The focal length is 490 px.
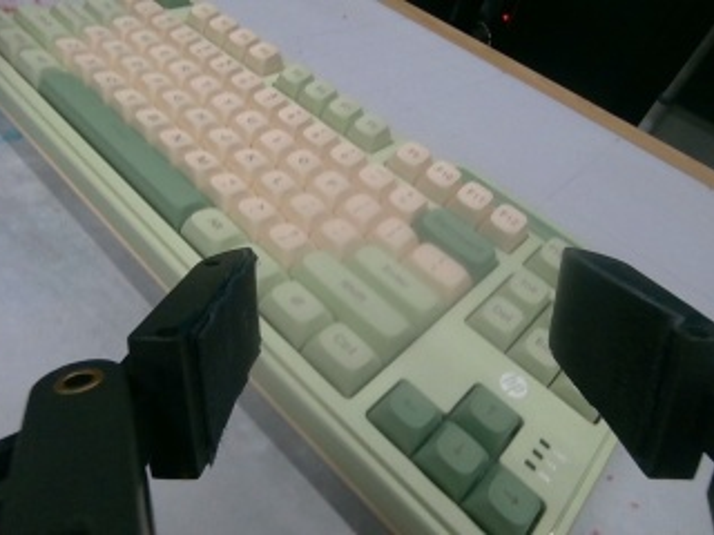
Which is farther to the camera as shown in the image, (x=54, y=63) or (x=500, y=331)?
(x=54, y=63)

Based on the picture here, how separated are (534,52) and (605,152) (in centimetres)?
160.2

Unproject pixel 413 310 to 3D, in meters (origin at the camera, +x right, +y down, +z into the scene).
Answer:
(0.021, 0.016, 0.176)

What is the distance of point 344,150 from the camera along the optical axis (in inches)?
9.05

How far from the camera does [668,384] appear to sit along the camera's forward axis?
0.072m

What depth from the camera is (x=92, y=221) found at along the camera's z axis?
0.211m

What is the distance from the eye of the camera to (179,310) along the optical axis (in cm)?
7.7

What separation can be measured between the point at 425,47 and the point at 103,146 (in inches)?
12.82

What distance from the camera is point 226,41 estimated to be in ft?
0.935

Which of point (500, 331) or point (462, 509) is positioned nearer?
point (462, 509)

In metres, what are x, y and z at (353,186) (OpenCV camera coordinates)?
(-0.001, -0.037, 0.219)

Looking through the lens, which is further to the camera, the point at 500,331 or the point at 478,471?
the point at 500,331

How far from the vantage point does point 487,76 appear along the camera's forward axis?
428 millimetres

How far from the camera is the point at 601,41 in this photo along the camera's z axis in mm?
1541

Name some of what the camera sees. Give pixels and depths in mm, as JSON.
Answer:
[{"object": "dark green arrow keys", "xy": [454, 438], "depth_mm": 145}]

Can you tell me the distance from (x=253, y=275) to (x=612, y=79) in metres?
1.776

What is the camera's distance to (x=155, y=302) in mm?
190

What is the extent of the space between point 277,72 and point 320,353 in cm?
19.0
